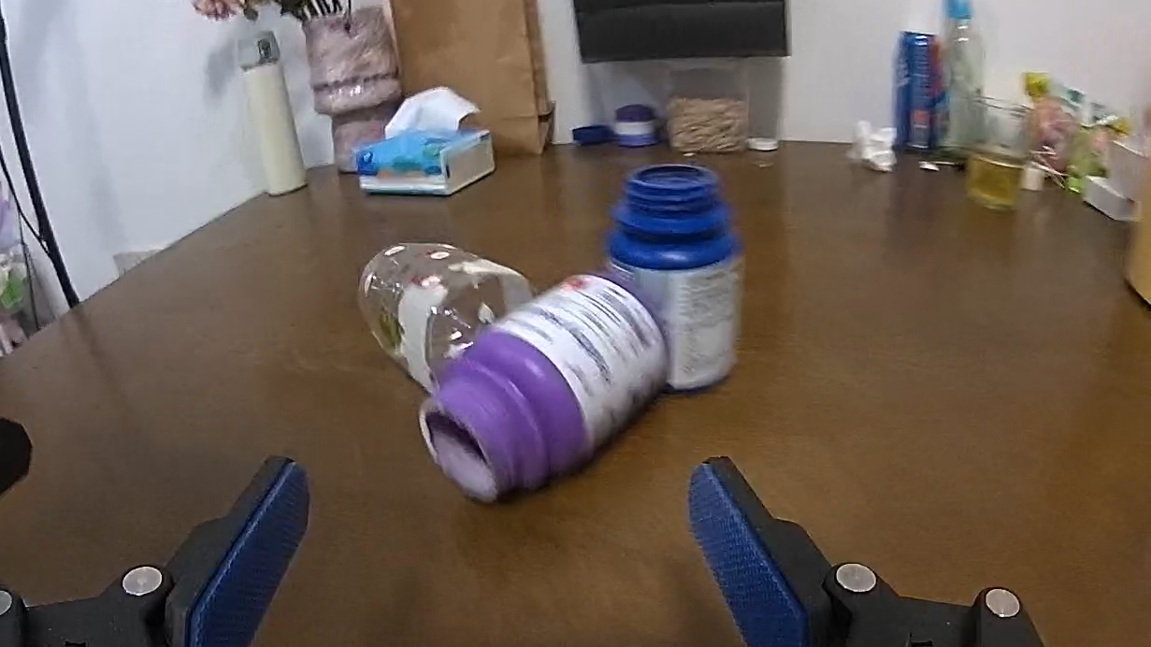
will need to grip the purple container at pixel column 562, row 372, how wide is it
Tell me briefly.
Maybe 6.0 cm.
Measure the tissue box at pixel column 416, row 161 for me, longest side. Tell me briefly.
Approximately 16.1 cm.
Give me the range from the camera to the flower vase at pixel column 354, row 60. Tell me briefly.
72.3 cm or so.
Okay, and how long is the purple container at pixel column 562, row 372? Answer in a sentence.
I make the purple container at pixel column 562, row 372 about 10.3 cm.
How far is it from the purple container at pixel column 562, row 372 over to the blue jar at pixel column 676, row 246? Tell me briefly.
8.2 cm or so.
